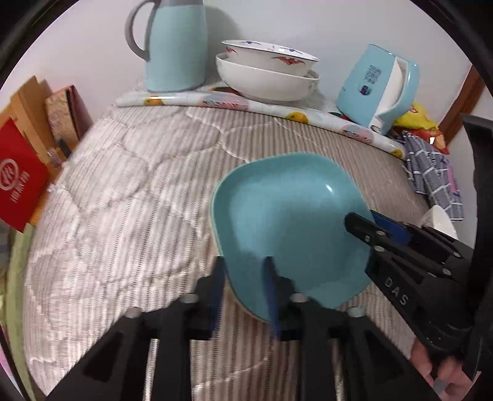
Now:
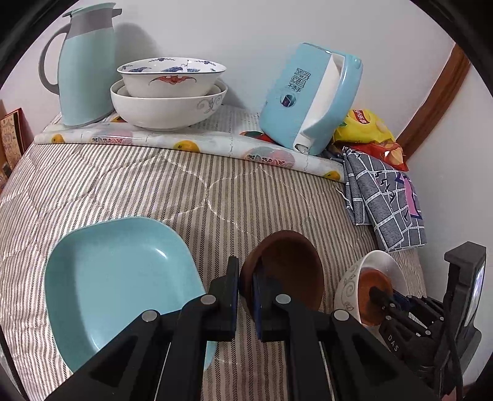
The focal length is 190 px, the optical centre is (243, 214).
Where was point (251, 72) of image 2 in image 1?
[325, 62]
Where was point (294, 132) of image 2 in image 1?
[370, 116]
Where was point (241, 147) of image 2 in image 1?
[338, 123]
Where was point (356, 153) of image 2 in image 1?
[413, 136]
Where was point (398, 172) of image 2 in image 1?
[442, 154]
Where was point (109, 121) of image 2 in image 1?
[206, 90]
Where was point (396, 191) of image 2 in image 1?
[441, 170]
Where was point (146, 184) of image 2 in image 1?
[274, 143]
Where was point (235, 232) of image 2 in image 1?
hidden
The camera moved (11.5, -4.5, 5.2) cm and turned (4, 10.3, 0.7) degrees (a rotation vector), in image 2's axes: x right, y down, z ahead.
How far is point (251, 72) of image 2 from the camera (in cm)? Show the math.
Same point in image 1: (325, 62)
Lens distortion: too large to triangulate
Estimated depth ≈ 31.9 cm
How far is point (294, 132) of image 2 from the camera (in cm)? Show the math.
Same point in image 1: (370, 116)
Lens distortion: too large to triangulate
Estimated depth ≈ 28.8 cm
